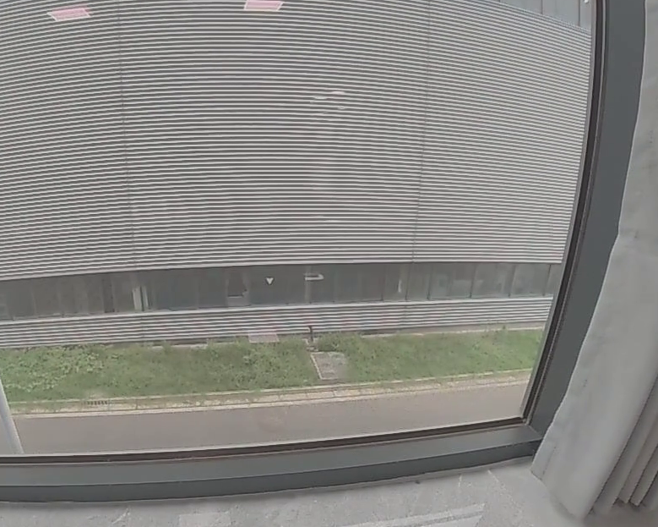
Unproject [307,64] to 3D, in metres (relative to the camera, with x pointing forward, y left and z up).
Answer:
(0.716, 0.027, 0.328)

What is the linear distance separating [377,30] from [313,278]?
1.470 ft

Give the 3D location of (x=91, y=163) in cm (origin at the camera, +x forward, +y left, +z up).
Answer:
(65.0, 37.5, 17.5)

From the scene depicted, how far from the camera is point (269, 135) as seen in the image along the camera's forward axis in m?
0.729

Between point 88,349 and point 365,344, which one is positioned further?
point 365,344

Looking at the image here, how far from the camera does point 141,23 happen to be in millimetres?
621

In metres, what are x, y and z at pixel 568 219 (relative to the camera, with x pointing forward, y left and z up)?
(0.958, -0.532, 0.109)

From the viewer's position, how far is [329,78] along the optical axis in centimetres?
73.3

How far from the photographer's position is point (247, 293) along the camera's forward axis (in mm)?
788

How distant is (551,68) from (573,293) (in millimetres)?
475

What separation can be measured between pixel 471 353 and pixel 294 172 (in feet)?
1.839

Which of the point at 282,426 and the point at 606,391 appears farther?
the point at 282,426

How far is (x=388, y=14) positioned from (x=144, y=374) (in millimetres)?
782

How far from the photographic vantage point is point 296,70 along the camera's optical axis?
714 mm

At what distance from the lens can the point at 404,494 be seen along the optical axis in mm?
853

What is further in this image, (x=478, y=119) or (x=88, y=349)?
(x=478, y=119)

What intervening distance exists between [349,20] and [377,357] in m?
0.629

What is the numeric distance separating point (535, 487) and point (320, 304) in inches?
25.57

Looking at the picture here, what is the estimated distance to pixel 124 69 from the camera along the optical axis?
2.070ft

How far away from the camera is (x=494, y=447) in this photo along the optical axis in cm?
97.0

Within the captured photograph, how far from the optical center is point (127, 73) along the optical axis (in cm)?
63.4
